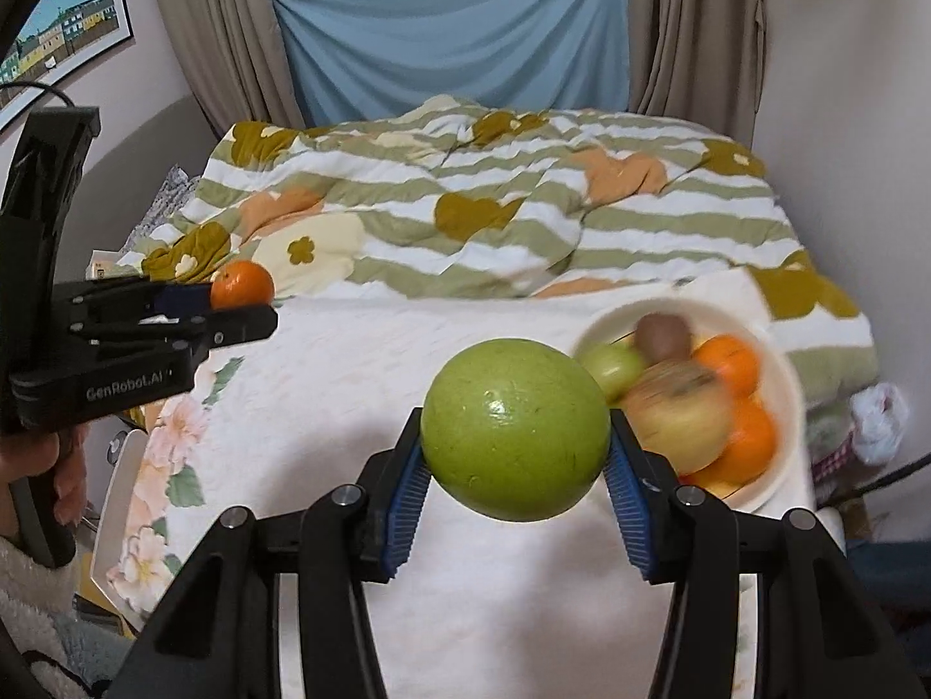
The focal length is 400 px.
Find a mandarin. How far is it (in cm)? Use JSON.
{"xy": [242, 286], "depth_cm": 16.3}
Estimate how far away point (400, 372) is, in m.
0.341
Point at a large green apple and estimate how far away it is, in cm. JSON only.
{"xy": [514, 427], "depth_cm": 9.1}
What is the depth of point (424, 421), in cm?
10.0
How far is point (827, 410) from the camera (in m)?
0.476
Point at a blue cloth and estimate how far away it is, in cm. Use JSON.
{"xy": [450, 48], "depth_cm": 119.0}
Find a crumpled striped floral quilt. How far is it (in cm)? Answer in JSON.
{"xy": [514, 215], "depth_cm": 72.0}
